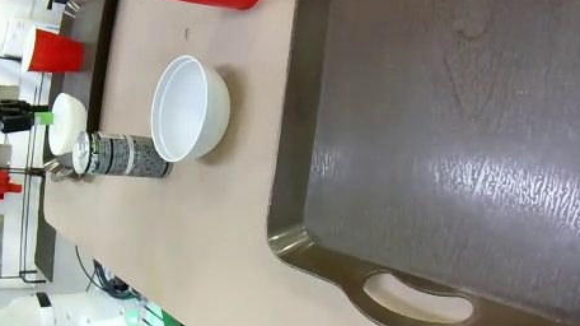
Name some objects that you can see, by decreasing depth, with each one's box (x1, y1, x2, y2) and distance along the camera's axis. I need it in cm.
red plastic cup: [22, 28, 85, 73], 78.9 cm
white bowl: [48, 93, 88, 155], 76.6 cm
white bowl: [151, 56, 230, 163], 53.1 cm
black patterned can: [72, 131, 172, 178], 51.5 cm

